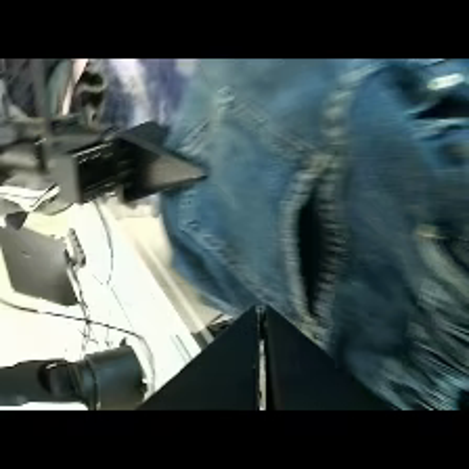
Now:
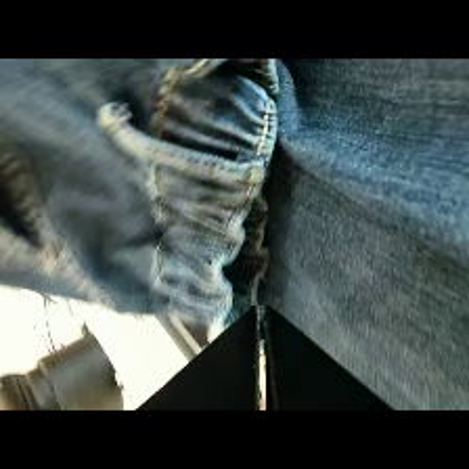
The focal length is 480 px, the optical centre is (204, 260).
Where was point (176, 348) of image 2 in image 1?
[192, 348]
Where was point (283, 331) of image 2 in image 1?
on the gripper
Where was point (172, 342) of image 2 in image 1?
[190, 344]
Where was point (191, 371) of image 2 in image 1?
on the gripper
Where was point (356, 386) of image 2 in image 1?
on the gripper
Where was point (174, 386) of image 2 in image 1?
on the gripper
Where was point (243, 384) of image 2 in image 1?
on the gripper
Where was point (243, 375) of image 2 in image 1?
on the gripper
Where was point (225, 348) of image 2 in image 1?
on the gripper
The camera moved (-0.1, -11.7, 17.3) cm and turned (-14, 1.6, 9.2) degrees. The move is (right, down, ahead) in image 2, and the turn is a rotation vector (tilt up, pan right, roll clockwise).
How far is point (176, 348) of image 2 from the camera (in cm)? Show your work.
Same point in image 1: (192, 348)
Lens distortion: small
Without the rotation = (192, 348) rotated by (14, -1.6, -9.2) degrees = (184, 232)
Shift in y = 232 − 348 = -116 px
Pixels from centre = 232 − 260 = -28 px
Depth = (focal length × move down − pixels from centre × move ahead) / shift = (480 × (-11.7) − (-28) × 17.3) / (-116) = (-5616 − (-484.4)) / (-116) = -5131.6 / (-116) = 44.2 cm
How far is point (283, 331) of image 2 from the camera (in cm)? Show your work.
Same point in image 1: it moves with the camera, so can't triangulate
Estimated depth ≈ 14.0 cm
